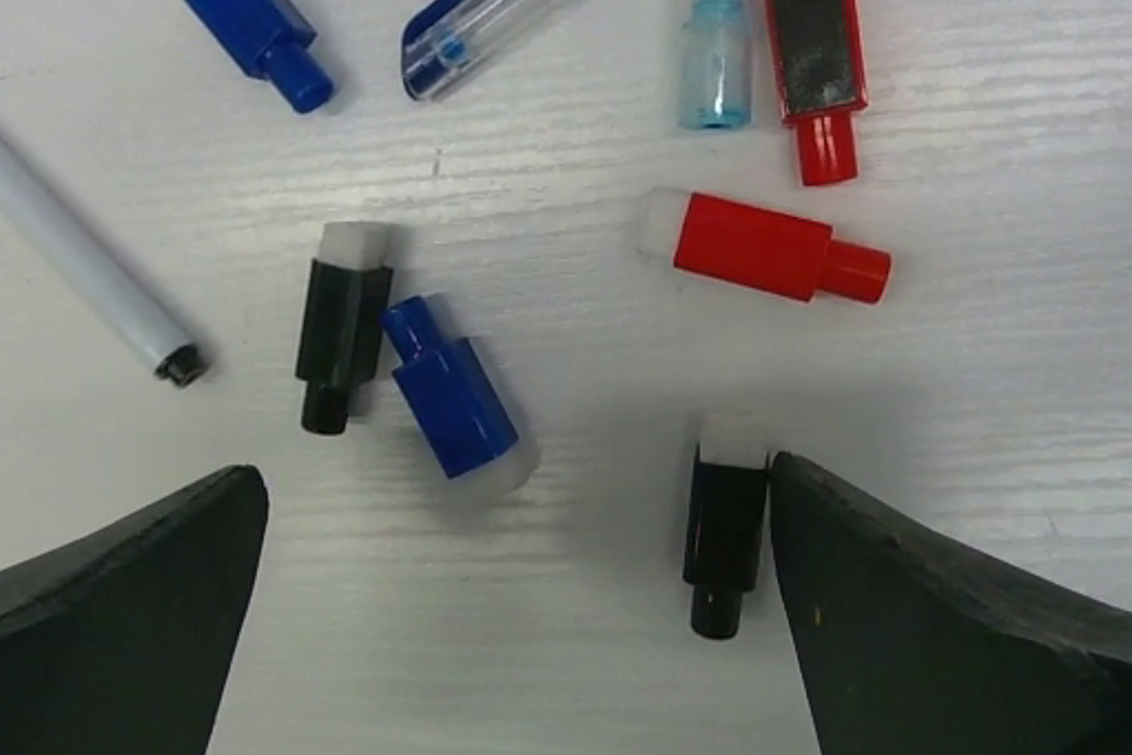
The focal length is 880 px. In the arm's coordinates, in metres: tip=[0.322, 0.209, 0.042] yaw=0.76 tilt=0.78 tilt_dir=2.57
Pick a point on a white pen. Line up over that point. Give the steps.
White pen: at (12, 184)
Spot straight below the gripper: (540, 458)
Error right in the image ≈ -0.112 m
Error up in the image ≈ 0.055 m
Image right, in the arm's axes = (cos(yaw), sin(yaw)) = (cos(0.76), sin(0.76)) = (0.725, 0.689)
Image up, in the arm's axes = (-sin(yaw), cos(yaw)) = (-0.689, 0.725)
Move = error right × image right + error up × image up = -0.112 × (0.725, 0.689) + 0.055 × (-0.689, 0.725) = (-0.119, -0.037) m
Target = tip + move = (0.322, 0.209) + (-0.119, -0.037) = (0.203, 0.172) m
Length of the move = √((-0.119)² + (-0.037)²) = 0.125 m
Lined up before moving (within 0.02 m)? 0.125 ≥ 0.02, so no
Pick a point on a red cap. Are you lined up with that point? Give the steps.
Red cap: at (829, 162)
Spot straight below the gripper: (540, 458)
Error right in the image ≈ 0.051 m
Error up in the image ≈ 0.052 m
Image right, in the arm's axes = (cos(yaw), sin(yaw)) = (cos(0.76), sin(0.76)) = (0.725, 0.689)
Image up, in the arm's axes = (-sin(yaw), cos(yaw)) = (-0.689, 0.725)
Move = error right × image right + error up × image up = 0.051 × (0.725, 0.689) + 0.052 × (-0.689, 0.725) = (0.001, 0.073) m
Target = tip + move = (0.322, 0.209) + (0.001, 0.073) = (0.323, 0.282) m
Length of the move = √(0.001² + 0.073²) = 0.073 m
Lined up (within 0.02 m)? 0.073 ≥ 0.02, so no
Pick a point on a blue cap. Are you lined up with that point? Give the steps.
Blue cap: at (459, 412)
Spot straight below the gripper: (540, 458)
Error right in the image ≈ -0.012 m
Error up in the image ≈ 0.010 m
Image right, in the arm's axes = (cos(yaw), sin(yaw)) = (cos(0.76), sin(0.76)) = (0.725, 0.689)
Image up, in the arm's axes = (-sin(yaw), cos(yaw)) = (-0.689, 0.725)
Move = error right × image right + error up × image up = -0.012 × (0.725, 0.689) + 0.010 × (-0.689, 0.725) = (-0.016, -0.001) m
Target = tip + move = (0.322, 0.209) + (-0.016, -0.001) = (0.306, 0.208) m
Length of the move = √((-0.016)² + (-0.001)²) = 0.016 m
Lined up (within 0.02 m)? 0.016 < 0.02, so yes
